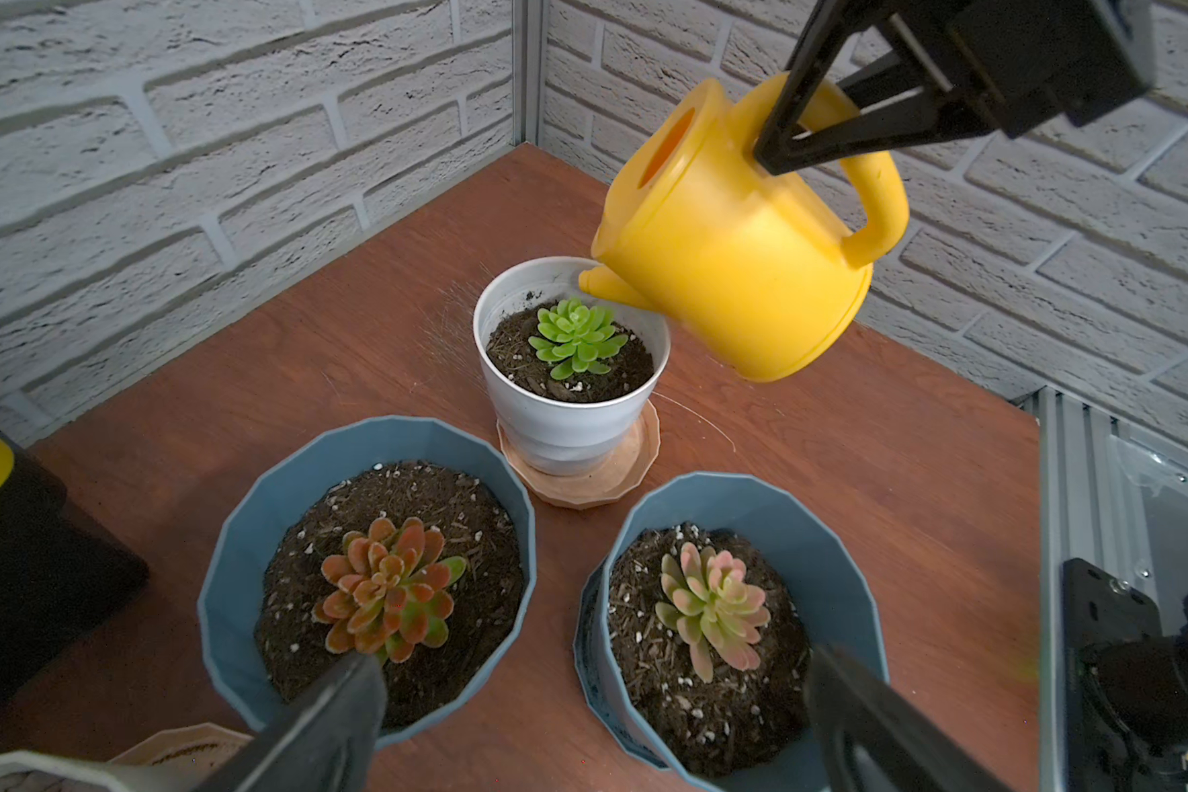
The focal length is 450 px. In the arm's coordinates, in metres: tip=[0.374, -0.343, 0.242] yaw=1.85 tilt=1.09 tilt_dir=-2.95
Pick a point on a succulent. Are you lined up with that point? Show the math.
Succulent: at (387, 608)
Spot straight below the gripper: (539, 721)
Offset right in the image ≈ -0.080 m
Offset up in the image ≈ 0.037 m
Image right, in the arm's axes = (cos(yaw), sin(yaw)) = (cos(1.85), sin(1.85)) = (-0.276, 0.961)
Image up, in the arm's axes = (-sin(yaw), cos(yaw)) = (-0.961, -0.276)
Move = offset right · image right + offset up · image up = -0.080 · (-0.276, 0.961) + 0.037 · (-0.961, -0.276) = (-0.013, -0.087) m
New position = tip + move = (0.374, -0.343) + (-0.013, -0.087) = (0.361, -0.430) m
Distance to move = √((-0.013)² + (-0.087)²) = 0.088 m
Lined up (within 0.02 m)? 0.088 ≥ 0.02, so no
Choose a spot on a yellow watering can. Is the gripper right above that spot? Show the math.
Yellow watering can: at (723, 247)
Spot straight below the gripper: (539, 721)
Offset right in the image ≈ 0.060 m
Offset up in the image ≈ 0.164 m
Image right, in the arm's axes = (cos(yaw), sin(yaw)) = (cos(1.85), sin(1.85)) = (-0.276, 0.961)
Image up, in the arm's axes = (-sin(yaw), cos(yaw)) = (-0.961, -0.276)
Move = offset right · image right + offset up · image up = 0.060 · (-0.276, 0.961) + 0.164 · (-0.961, -0.276) = (-0.174, 0.012) m
New position = tip + move = (0.374, -0.343) + (-0.174, 0.012) = (0.200, -0.331) m
Distance to move = √((-0.174)² + 0.012²) = 0.174 m
Lined up (within 0.02 m)? 0.174 ≥ 0.02, so no
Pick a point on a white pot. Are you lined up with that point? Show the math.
White pot: at (562, 435)
Spot straight below the gripper: (539, 721)
Offset right in the image ≈ -0.001 m
Offset up in the image ≈ 0.146 m
Image right, in the arm's axes = (cos(yaw), sin(yaw)) = (cos(1.85), sin(1.85)) = (-0.276, 0.961)
Image up, in the arm's axes = (-sin(yaw), cos(yaw)) = (-0.961, -0.276)
Move = offset right · image right + offset up · image up = -0.001 · (-0.276, 0.961) + 0.146 · (-0.961, -0.276) = (-0.140, -0.041) m
New position = tip + move = (0.374, -0.343) + (-0.140, -0.041) = (0.234, -0.384) m
Distance to move = √((-0.140)² + (-0.041)²) = 0.146 m
Lined up (within 0.02 m)? 0.146 ≥ 0.02, so no
